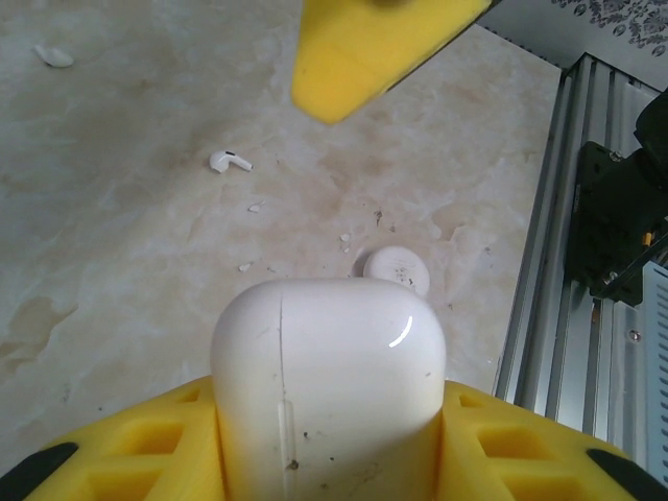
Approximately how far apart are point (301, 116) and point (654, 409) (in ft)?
1.23

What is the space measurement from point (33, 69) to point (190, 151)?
0.14 meters

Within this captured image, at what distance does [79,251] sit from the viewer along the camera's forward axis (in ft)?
0.87

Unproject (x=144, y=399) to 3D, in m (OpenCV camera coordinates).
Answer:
(-0.104, 0.083, 0.232)

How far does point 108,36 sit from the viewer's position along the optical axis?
368 millimetres

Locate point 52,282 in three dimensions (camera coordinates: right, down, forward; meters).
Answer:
(-0.169, 0.017, 0.250)

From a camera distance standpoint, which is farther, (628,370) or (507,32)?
(507,32)

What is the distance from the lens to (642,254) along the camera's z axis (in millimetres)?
366

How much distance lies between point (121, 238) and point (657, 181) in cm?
43.1

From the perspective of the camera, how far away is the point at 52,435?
0.21 m

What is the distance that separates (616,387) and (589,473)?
0.33 metres

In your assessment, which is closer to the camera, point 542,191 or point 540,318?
point 540,318

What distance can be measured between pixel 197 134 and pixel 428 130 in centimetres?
22.3

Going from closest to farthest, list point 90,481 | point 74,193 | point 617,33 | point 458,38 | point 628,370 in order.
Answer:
point 90,481, point 74,193, point 628,370, point 458,38, point 617,33

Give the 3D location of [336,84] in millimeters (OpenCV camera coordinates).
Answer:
(3, -48, 115)

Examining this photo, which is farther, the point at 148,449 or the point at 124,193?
the point at 124,193

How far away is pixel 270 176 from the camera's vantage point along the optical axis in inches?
13.13

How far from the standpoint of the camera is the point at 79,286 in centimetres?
25.3

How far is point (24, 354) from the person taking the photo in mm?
228

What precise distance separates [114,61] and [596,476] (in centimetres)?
42.3

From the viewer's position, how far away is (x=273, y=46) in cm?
41.9

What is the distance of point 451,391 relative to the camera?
80 millimetres

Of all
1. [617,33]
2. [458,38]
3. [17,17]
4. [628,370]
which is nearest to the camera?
[628,370]
